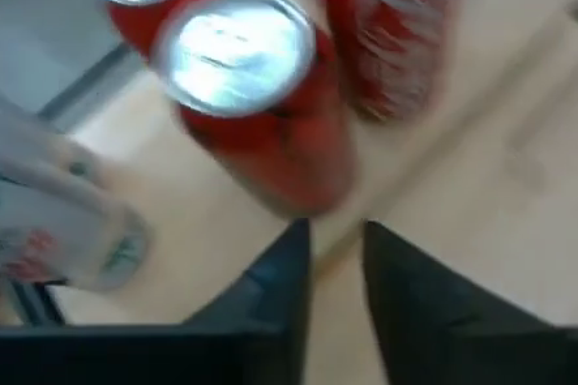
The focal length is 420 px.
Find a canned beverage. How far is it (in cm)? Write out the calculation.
Pixel: (244, 67)
Opposite edges: (211, 151), (330, 44)
Apparent size = √((330 − 211)² + (151 − 44)²) = 160 px
Actual size ≈ 5.9 cm
Depth = focal length × actual size / apparent size = 420 × 5.9 / 160 = 15.5 cm
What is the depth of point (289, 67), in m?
0.141
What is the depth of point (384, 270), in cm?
8.2
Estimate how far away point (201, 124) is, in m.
0.145
